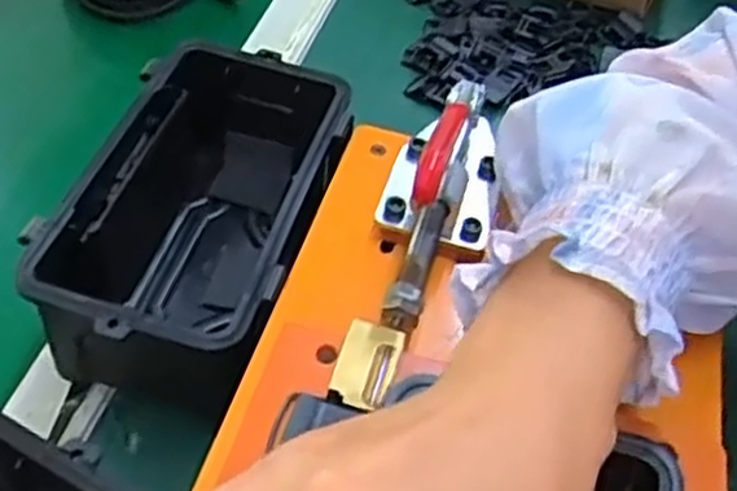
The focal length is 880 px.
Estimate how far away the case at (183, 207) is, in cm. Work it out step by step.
Opposite edges: (244, 53), (97, 383)
Physical span ≈ 18.0 cm
Apparent span = √((244 − 97)² + (383 − 53)²) = 361 px
Depth = focal length × physical span ÷ apparent span = 880 × 18.0 ÷ 361 = 43.9 cm
